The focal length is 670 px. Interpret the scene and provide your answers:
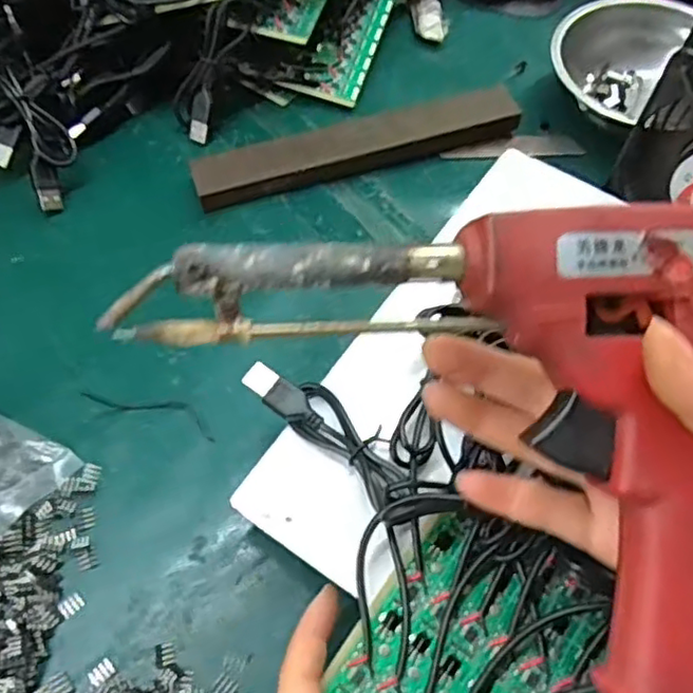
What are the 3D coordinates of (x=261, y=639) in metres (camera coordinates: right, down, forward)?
(-0.037, 0.126, 0.289)

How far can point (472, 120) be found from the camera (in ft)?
1.415

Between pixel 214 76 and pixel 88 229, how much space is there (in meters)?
0.122

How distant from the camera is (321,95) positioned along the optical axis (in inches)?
17.49

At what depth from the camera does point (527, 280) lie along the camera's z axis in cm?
18.7

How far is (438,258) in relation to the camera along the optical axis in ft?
0.624

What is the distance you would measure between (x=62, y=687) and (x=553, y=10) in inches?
20.83

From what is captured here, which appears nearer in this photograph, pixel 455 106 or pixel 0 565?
pixel 0 565

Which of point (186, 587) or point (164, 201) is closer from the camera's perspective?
point (186, 587)

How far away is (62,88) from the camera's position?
408 mm

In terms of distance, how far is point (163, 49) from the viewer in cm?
41.8

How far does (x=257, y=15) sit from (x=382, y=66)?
9.6 cm

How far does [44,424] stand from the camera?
0.334 meters

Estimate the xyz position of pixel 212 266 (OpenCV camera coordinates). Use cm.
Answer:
(-3.6, -2.2, 18.2)

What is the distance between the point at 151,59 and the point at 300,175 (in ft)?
0.397

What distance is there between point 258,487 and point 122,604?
0.081 metres

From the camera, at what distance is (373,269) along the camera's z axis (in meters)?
0.188

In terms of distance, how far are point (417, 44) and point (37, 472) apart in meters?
0.375

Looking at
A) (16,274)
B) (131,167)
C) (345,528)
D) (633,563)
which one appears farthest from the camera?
(131,167)

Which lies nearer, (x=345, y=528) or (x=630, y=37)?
(x=345, y=528)

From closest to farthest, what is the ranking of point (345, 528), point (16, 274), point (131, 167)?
1. point (345, 528)
2. point (16, 274)
3. point (131, 167)

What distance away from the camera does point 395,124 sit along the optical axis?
0.427 meters

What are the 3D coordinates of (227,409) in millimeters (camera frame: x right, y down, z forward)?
(-61, 32, 342)
